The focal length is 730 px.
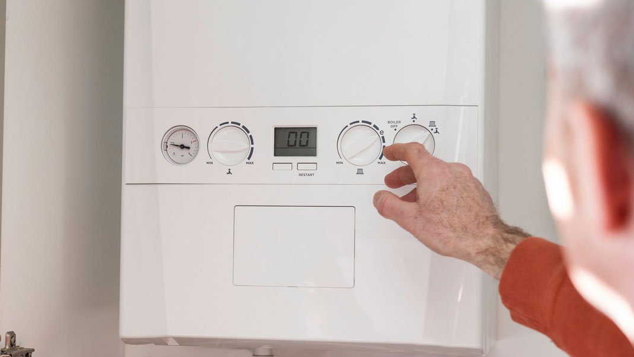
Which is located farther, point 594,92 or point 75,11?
point 75,11

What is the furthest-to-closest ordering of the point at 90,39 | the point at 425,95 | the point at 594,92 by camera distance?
the point at 90,39 → the point at 425,95 → the point at 594,92

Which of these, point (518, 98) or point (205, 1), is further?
point (518, 98)

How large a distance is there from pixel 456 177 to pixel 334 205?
0.67 feet

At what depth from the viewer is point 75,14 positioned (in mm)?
1185

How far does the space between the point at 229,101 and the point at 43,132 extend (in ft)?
0.95

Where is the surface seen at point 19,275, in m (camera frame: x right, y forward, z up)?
(-0.42, 1.01, -0.14)

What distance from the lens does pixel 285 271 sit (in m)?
1.04

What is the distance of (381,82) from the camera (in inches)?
41.2

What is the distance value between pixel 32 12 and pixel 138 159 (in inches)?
10.3

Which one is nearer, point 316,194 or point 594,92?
point 594,92

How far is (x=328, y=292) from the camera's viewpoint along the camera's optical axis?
104 centimetres

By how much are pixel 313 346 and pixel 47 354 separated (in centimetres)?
40

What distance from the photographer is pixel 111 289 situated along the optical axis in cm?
134

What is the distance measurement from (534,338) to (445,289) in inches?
15.7

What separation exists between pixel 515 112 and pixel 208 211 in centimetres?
62

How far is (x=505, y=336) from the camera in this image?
134 cm

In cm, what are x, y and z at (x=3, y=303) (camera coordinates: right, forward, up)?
(-42, 96, -17)

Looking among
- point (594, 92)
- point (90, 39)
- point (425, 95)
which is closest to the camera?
point (594, 92)

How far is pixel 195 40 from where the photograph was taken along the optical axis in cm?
107

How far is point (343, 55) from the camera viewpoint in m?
1.05

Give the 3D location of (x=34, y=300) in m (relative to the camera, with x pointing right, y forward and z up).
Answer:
(-0.42, 1.05, -0.18)

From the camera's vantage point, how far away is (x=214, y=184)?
1.07 meters
